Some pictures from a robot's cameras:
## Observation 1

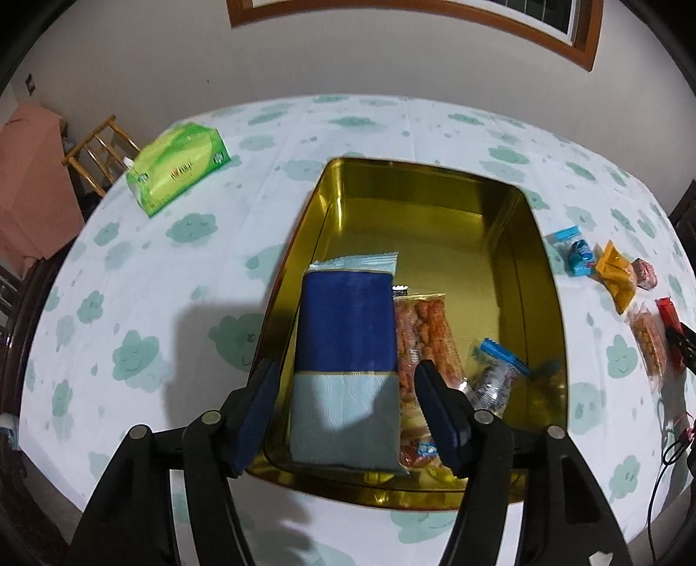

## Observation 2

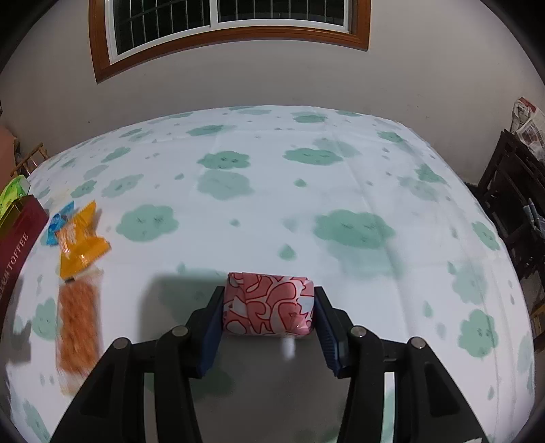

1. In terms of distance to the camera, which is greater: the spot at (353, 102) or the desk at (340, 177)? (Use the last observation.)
The spot at (353, 102)
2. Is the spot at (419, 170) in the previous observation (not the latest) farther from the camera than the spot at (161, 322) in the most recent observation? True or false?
True
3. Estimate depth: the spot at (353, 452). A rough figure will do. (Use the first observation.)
11 cm
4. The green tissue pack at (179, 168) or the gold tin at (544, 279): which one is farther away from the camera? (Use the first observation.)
The green tissue pack
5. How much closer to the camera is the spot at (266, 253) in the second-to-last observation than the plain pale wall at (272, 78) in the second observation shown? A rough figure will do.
61 cm
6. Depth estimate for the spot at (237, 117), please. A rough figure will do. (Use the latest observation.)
35 cm
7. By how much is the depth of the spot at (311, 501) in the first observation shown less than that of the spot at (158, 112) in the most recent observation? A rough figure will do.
80 cm
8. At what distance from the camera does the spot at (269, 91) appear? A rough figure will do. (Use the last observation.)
88 cm
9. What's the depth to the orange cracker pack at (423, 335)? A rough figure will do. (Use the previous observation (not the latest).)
16 cm
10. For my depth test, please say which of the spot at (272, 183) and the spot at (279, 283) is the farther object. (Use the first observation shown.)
The spot at (272, 183)
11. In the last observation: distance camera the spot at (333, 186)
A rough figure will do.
20 cm
